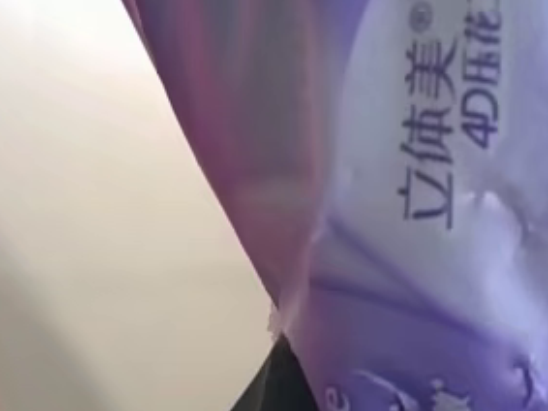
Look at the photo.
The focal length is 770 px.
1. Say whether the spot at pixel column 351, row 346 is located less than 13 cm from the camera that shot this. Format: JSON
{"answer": true}
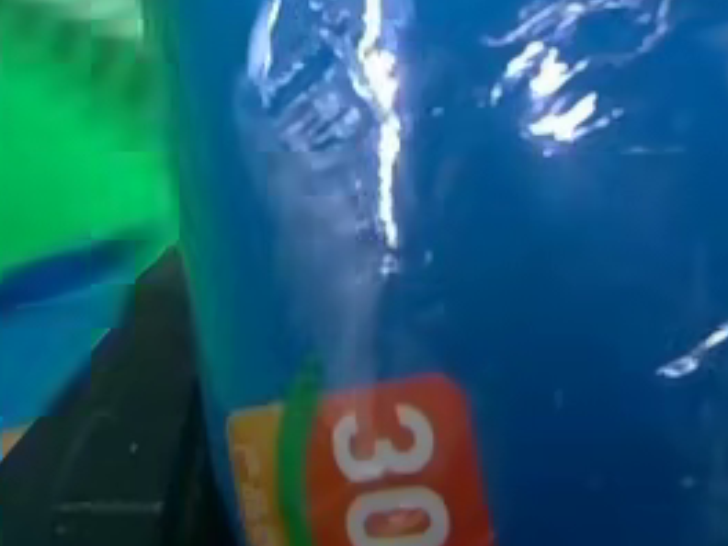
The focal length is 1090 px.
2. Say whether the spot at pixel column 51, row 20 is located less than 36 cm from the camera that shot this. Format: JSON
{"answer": true}
